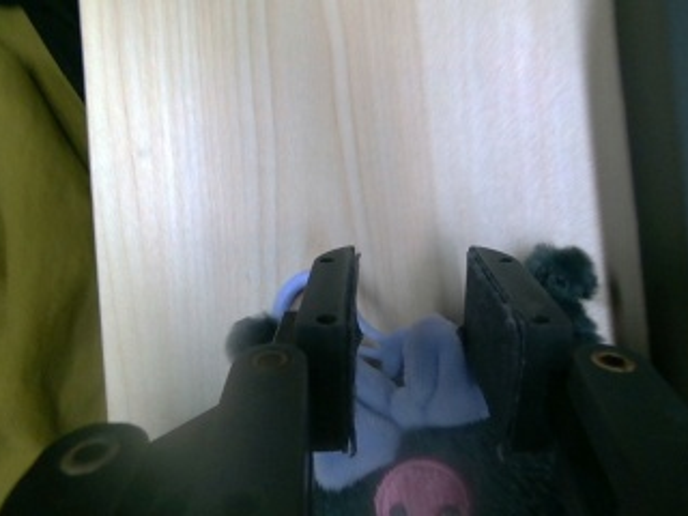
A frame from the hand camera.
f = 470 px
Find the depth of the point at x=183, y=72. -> Its depth is about 0.148 m.
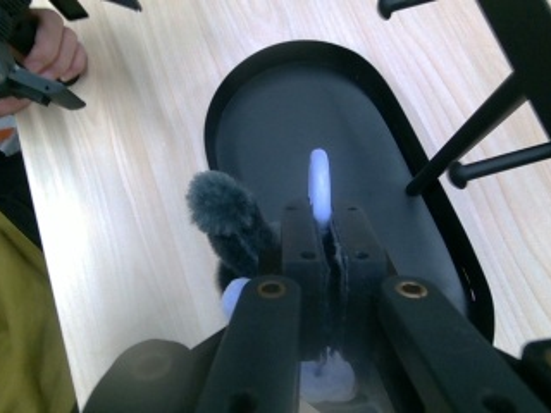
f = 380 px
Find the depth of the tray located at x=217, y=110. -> Its depth is about 0.310 m.
